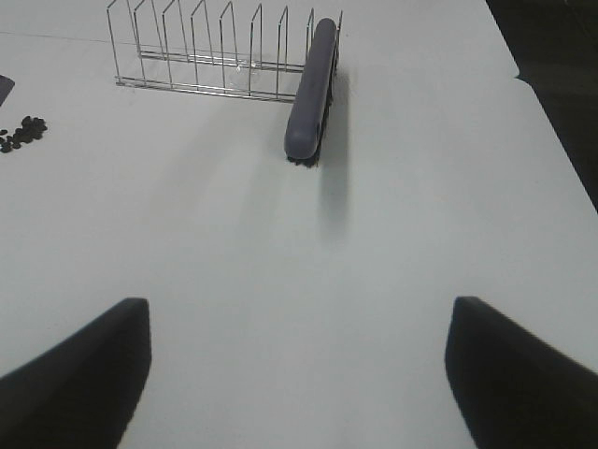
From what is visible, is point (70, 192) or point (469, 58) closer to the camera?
point (70, 192)

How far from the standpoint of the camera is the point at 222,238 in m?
0.466

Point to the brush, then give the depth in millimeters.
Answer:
(310, 94), 490 millimeters

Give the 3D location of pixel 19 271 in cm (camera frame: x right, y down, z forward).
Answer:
(-25.3, 5.7, 42.7)

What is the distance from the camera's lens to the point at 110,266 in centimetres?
43.6

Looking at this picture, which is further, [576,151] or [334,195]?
[576,151]

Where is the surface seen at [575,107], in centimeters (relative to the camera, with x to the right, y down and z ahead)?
(127.5, -46.8, 218.3)

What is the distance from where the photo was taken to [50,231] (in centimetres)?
46.2

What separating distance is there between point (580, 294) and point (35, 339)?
18.90 inches

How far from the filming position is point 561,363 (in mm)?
86

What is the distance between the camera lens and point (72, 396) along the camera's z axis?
0.265 ft

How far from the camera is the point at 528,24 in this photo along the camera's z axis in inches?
109.14

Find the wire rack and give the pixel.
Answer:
[205, 55]

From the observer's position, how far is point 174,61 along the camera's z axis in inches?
27.47

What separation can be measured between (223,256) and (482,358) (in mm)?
367

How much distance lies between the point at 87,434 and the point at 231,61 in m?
0.674

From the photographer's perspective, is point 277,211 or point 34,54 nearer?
point 277,211

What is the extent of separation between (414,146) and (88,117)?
0.411m

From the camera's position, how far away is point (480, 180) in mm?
546
